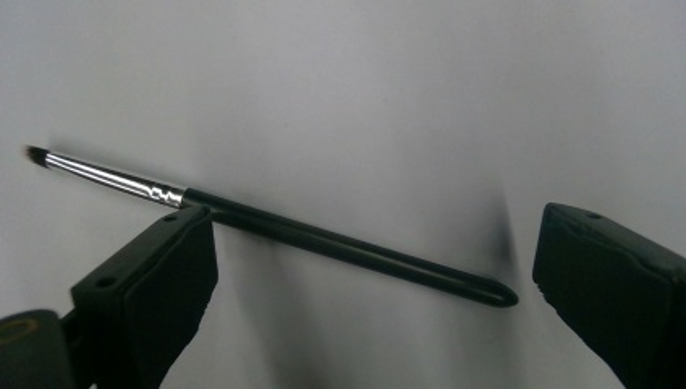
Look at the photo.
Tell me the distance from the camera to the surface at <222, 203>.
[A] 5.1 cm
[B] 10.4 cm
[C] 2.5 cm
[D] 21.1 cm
B
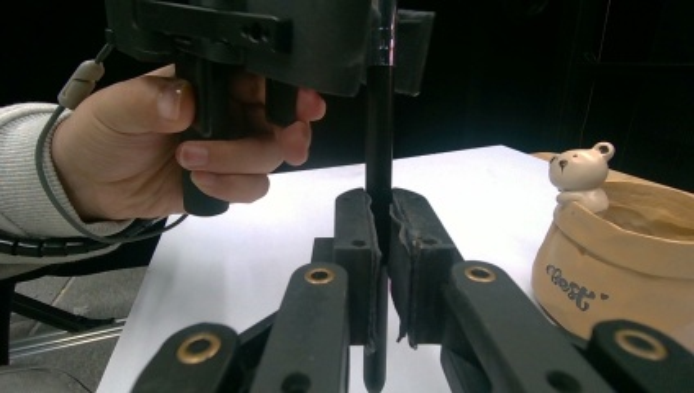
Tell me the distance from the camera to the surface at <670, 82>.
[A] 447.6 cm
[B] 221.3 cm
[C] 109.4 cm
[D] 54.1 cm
C
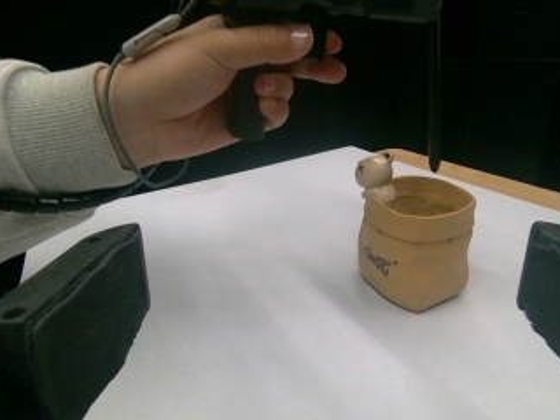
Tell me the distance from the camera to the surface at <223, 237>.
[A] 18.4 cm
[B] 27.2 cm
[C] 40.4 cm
C
